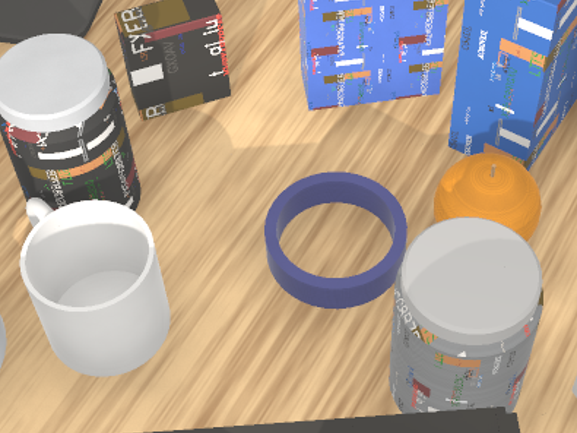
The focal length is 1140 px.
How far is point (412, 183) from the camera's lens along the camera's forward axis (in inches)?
30.69

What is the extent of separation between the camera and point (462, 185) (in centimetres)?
70.4

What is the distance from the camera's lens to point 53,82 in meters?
0.674

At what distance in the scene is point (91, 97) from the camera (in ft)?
2.188

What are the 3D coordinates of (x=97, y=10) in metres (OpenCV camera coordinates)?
(-0.148, -0.159, 0.885)

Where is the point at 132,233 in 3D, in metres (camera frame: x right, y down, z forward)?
(-0.095, 0.010, 0.697)

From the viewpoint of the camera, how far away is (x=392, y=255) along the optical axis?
0.717 m

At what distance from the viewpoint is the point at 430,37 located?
776 mm

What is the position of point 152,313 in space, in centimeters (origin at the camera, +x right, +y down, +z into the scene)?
(-8.1, 5.8, 68.1)

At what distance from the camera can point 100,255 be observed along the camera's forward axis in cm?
72.7

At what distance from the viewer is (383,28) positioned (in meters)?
0.763

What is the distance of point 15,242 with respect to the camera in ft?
2.507
